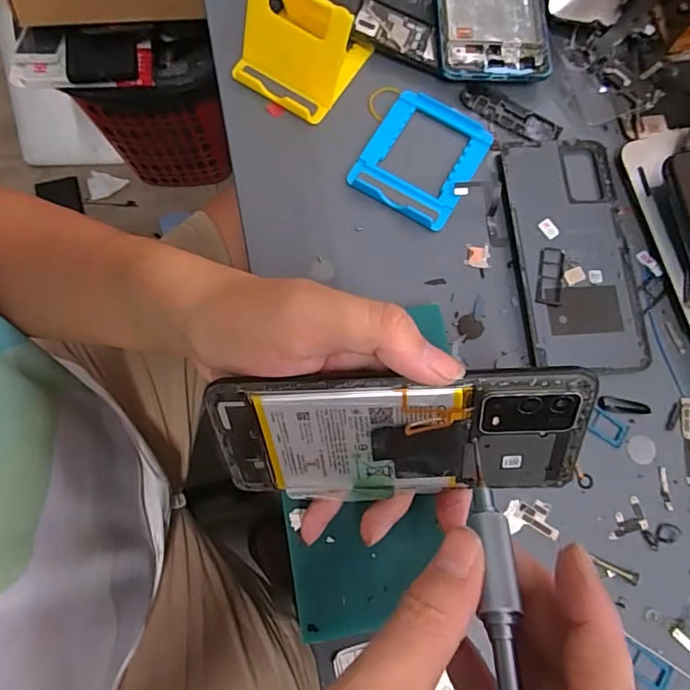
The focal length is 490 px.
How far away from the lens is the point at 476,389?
0.201 metres

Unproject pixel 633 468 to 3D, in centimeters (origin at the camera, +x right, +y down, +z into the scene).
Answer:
(17.1, 7.3, 29.2)

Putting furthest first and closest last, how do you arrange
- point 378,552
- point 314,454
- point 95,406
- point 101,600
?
point 95,406
point 101,600
point 378,552
point 314,454

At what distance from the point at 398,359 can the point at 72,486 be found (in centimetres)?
26.1

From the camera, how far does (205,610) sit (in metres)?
0.477

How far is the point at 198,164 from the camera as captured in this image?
1014 millimetres

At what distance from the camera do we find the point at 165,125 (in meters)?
0.885

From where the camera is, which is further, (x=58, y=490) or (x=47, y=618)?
(x=58, y=490)

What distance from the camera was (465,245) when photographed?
0.319 meters

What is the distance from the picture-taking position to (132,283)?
25.0cm

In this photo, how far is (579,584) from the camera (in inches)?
6.18

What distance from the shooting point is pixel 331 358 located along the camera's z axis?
8.22 inches

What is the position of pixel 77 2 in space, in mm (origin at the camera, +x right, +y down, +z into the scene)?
(-363, -463, 666)

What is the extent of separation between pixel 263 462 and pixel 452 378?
0.101 meters

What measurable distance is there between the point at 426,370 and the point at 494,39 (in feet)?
0.894

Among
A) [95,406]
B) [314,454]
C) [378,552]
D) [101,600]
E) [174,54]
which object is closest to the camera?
[314,454]

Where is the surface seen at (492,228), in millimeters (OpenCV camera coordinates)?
(97, -77, 323)

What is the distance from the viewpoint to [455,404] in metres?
0.205

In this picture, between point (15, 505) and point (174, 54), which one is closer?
point (15, 505)

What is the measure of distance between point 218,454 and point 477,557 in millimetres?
782

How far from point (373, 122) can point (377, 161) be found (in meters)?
0.030

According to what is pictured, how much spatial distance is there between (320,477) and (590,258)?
220mm

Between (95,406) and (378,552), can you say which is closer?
(378,552)
